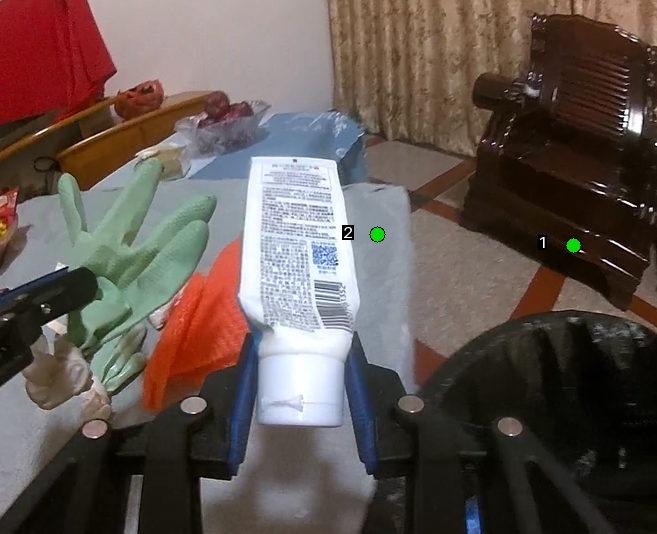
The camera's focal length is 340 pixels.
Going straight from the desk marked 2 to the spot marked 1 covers 0.97 m.
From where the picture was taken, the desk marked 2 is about 0.41 m away.
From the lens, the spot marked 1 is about 0.95 m away.
